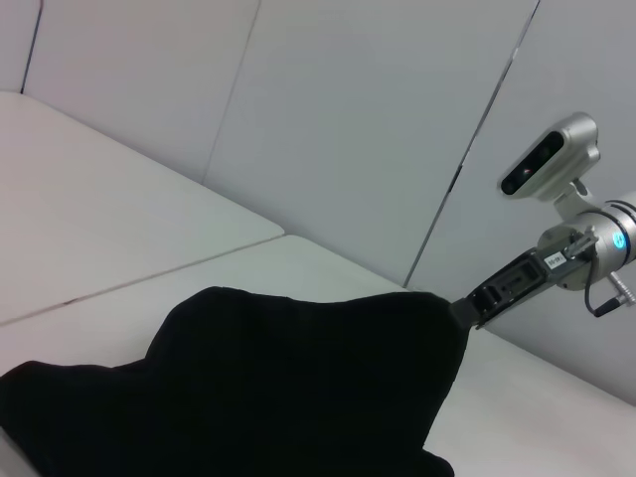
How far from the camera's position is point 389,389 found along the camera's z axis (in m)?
0.509

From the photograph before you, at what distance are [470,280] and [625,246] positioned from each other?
0.348 meters

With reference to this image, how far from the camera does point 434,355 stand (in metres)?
0.522

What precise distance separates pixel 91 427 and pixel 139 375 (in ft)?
0.200

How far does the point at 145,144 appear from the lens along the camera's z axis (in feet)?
3.481

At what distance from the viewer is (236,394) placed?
0.455m

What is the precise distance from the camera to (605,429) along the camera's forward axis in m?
0.718

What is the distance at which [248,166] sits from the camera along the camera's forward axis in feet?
3.286

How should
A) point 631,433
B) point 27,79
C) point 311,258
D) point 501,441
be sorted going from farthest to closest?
point 27,79
point 311,258
point 631,433
point 501,441

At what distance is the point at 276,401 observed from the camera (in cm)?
46.6

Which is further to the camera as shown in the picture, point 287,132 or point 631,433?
point 287,132

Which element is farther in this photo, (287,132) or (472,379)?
(287,132)

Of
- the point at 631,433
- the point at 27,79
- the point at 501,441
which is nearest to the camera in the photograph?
the point at 501,441

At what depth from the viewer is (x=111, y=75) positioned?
1052 millimetres

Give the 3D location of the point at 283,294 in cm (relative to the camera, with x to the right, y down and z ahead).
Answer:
(-3.3, 6.3, 72.9)

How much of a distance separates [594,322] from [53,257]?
2.291ft

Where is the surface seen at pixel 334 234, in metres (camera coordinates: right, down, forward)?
(0.037, -0.013, 0.966)

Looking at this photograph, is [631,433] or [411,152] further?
[411,152]

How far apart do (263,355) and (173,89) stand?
65.5cm

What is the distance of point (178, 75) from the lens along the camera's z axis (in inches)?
39.85

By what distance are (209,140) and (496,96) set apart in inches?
18.23

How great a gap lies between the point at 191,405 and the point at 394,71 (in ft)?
2.034

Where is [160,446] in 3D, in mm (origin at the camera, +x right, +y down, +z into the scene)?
(-95, 130, 386)
